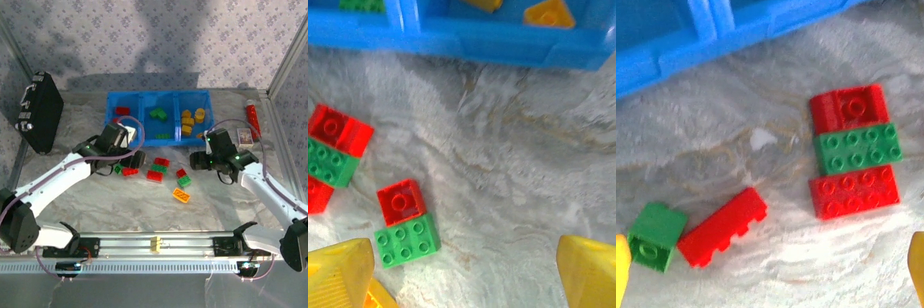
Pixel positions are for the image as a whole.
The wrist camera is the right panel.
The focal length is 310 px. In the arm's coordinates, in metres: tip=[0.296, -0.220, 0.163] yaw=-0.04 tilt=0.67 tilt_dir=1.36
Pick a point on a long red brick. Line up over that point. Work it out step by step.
Long red brick: pixel (722, 225)
Going straight down, the gripper lands at: (744, 224)
Gap right in the image ≈ -0.014 m
Gap up in the image ≈ 0.000 m
Image right, in the arm's axes = (cos(yaw), sin(yaw)) = (cos(-0.04), sin(-0.04)) = (0.999, -0.040)
Image up, in the arm's axes = (-sin(yaw), cos(yaw)) = (0.040, 0.999)
Move = gap right × image right + gap up × image up = -0.014 × (0.999, -0.040) + 0.000 × (0.040, 0.999) = (-0.014, 0.001) m
Target = tip + move = (0.296, -0.220) + (-0.014, 0.001) = (0.282, -0.219) m
Length of the move = √((-0.014)² + 0.001²) = 0.014 m
Lined up before the move (within 0.02 m)? 0.014 < 0.02, so yes
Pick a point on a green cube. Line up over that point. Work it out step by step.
Green cube: pixel (657, 235)
Going straight down, the gripper lands at: (744, 224)
Gap right in the image ≈ -0.057 m
Gap up in the image ≈ -0.006 m
Image right, in the arm's axes = (cos(yaw), sin(yaw)) = (cos(-0.04), sin(-0.04)) = (0.999, -0.040)
Image up, in the arm's axes = (-sin(yaw), cos(yaw)) = (0.040, 0.999)
Move = gap right × image right + gap up × image up = -0.057 × (0.999, -0.040) + (-0.006) × (0.040, 0.999) = (-0.057, -0.004) m
Target = tip + move = (0.296, -0.220) + (-0.057, -0.004) = (0.239, -0.224) m
Length of the move = √((-0.057)² + (-0.004)²) = 0.057 m
Lined up before the move (within 0.02 m)? 0.057 ≥ 0.02, so no
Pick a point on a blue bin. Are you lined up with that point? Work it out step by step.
Blue bin: pixel (744, 20)
Going straight down, the gripper lands at: (744, 224)
Gap right in the image ≈ -0.003 m
Gap up in the image ≈ 0.133 m
Image right, in the arm's axes = (cos(yaw), sin(yaw)) = (cos(-0.04), sin(-0.04)) = (0.999, -0.040)
Image up, in the arm's axes = (-sin(yaw), cos(yaw)) = (0.040, 0.999)
Move = gap right × image right + gap up × image up = -0.003 × (0.999, -0.040) + 0.133 × (0.040, 0.999) = (0.002, 0.133) m
Target = tip + move = (0.296, -0.220) + (0.002, 0.133) = (0.298, -0.087) m
Length of the move = √(0.002² + 0.133²) = 0.133 m
Lined up (within 0.02 m)? 0.133 ≥ 0.02, so no
